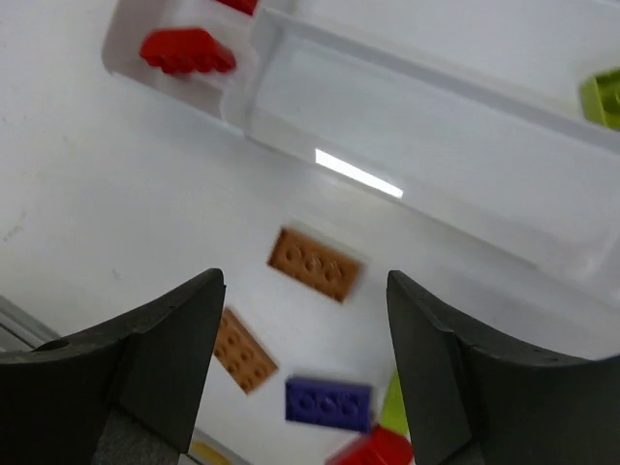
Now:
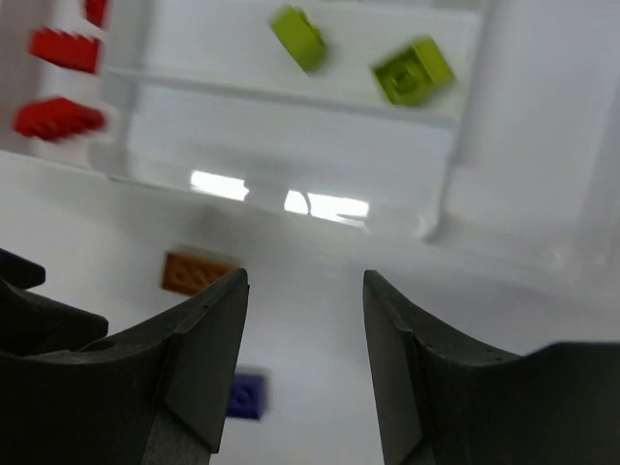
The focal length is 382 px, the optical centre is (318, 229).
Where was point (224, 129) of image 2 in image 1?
[377, 105]
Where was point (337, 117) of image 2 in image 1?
[518, 122]
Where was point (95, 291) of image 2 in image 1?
[189, 247]
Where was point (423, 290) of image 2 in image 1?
[568, 336]
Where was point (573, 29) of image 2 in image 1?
out of view
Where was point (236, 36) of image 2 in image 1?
out of view
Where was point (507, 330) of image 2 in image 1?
out of view
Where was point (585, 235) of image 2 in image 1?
out of view
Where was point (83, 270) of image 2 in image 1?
[180, 223]
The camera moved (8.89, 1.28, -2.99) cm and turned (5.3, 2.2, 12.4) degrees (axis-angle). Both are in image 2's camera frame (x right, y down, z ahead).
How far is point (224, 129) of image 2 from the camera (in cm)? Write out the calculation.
Match in image 1: (377, 105)
Lens distortion: small
With the camera's turn undone = (377, 105) rotated by (-5.3, -2.2, -12.4) degrees = (337, 135)
Disparity in x = 337 - 224 = 113 px
Pixels from centre = 337 - 318 = 19 px
Depth = (focal length · move right - pixels from centre · move ahead) / disparity = (382 · 8.89 - 19 · (-2.99)) / 113 = (3395.98 - (-56.81)) / 113 = 3452.79 / 113 = 30.6 cm
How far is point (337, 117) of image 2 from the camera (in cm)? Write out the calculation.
Match in image 1: (518, 122)
Lens distortion: small
With the camera's turn undone = (518, 122) rotated by (-5.3, -2.2, -12.4) degrees = (472, 124)
Disparity in x = 472 - 337 = 135 px
Pixels from centre = 472 - 318 = 154 px
Depth = (focal length · move right - pixels from centre · move ahead) / disparity = (382 · 8.89 - 154 · (-2.99)) / 135 = (3395.98 - (-460.46)) / 135 = 3856.44 / 135 = 28.6 cm
